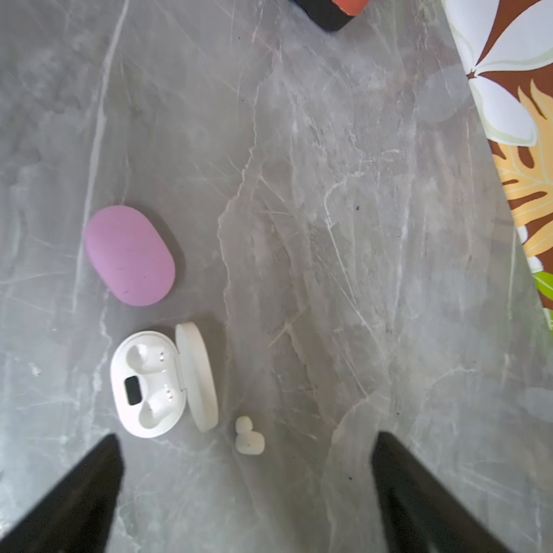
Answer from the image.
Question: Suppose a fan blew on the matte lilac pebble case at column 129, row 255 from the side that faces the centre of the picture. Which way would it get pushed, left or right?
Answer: left

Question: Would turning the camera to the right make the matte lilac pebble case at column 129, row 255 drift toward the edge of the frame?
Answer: yes

